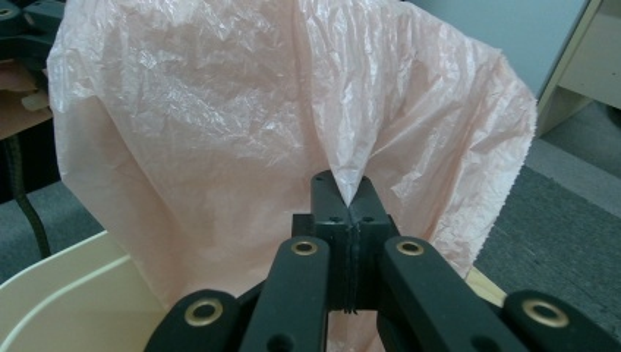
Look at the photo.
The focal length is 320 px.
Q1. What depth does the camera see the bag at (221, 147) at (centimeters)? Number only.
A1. 11.9

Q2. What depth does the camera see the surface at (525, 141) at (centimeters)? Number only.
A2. 10.9

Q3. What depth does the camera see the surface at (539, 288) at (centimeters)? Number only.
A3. 99.6

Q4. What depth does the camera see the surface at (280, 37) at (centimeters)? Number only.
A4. 11.2

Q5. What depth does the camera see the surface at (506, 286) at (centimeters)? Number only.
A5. 100.9

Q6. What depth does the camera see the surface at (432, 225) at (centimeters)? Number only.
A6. 12.2

